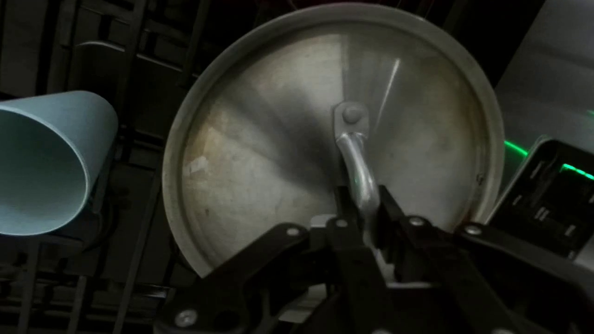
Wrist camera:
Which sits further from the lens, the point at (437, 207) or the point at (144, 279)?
My answer is the point at (144, 279).
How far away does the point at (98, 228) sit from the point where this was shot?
Its depth is about 16.4 inches.
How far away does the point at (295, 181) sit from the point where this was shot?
It's about 7.7 inches away.
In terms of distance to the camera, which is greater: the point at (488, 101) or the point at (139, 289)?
That would be the point at (139, 289).
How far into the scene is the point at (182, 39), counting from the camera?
Approximately 13.0 inches.
